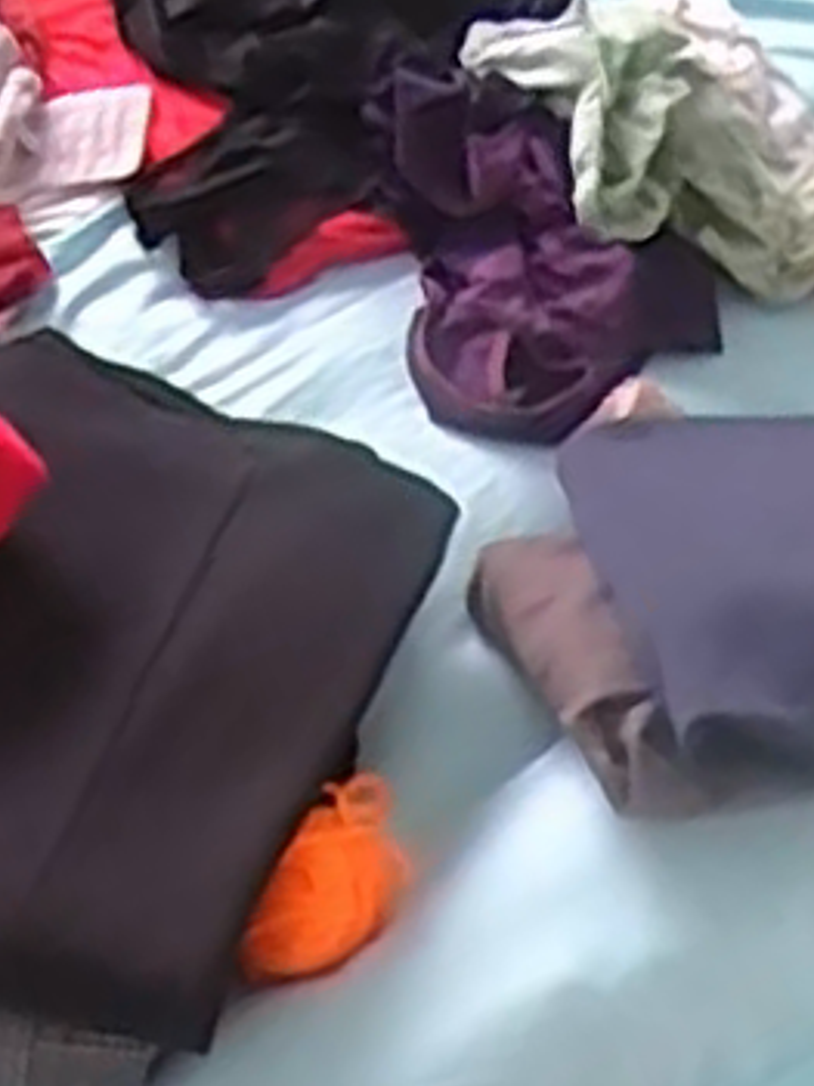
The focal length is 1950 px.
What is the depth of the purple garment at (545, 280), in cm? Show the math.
Edge pixels: (497, 78), (497, 443)
Actual size ≈ 19.6 cm
Size in the image = 443 - 78 = 365 px
Depth = focal length · actual size / size in the image = 1950 · 19.6 / 365 = 104.7 cm
